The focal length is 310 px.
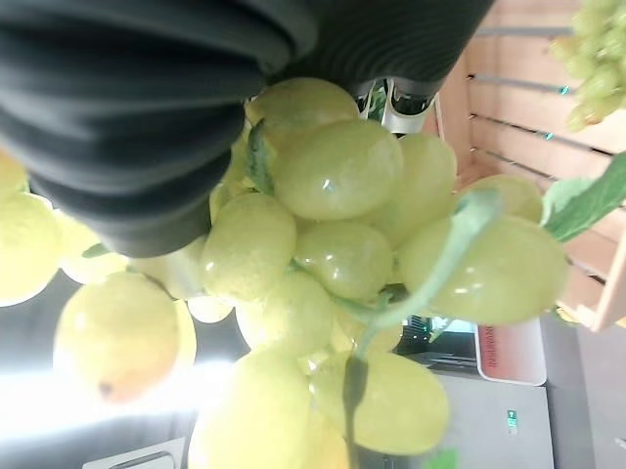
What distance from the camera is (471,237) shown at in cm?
7.3

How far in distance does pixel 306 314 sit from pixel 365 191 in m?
0.04

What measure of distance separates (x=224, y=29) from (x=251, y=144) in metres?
0.04

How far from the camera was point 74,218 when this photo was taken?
0.06 meters

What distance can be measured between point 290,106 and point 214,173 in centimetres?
2.9

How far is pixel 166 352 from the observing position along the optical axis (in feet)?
0.30

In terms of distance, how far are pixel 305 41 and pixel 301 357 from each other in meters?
0.07

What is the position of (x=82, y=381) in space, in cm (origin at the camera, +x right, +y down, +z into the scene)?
(-5.6, 3.4, 8.1)

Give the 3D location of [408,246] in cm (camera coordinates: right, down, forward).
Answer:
(3.0, -0.1, 8.5)

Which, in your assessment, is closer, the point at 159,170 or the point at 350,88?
the point at 159,170

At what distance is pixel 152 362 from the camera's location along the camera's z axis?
87mm

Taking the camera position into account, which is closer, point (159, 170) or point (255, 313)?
point (159, 170)

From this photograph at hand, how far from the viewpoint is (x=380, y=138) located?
0.230 feet

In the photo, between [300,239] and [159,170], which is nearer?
[159,170]

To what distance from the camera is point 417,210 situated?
0.288ft

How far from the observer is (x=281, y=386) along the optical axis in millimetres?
78

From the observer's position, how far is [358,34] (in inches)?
2.63
